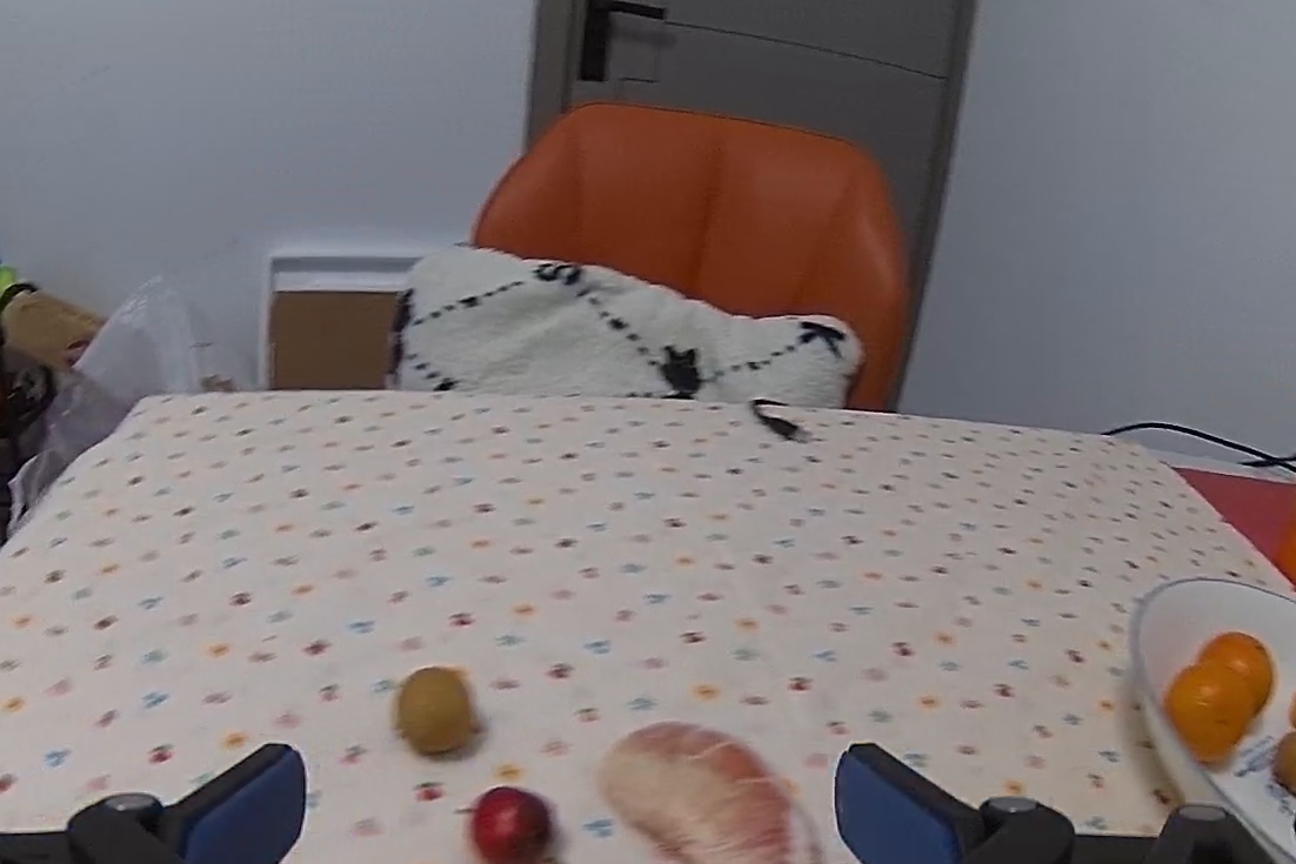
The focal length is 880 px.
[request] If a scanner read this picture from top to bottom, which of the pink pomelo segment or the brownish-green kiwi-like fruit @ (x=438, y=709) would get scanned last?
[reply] the pink pomelo segment
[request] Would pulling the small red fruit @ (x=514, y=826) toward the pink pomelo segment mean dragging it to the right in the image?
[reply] yes
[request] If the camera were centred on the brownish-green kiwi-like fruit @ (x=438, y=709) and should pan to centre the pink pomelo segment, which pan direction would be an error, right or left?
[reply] left
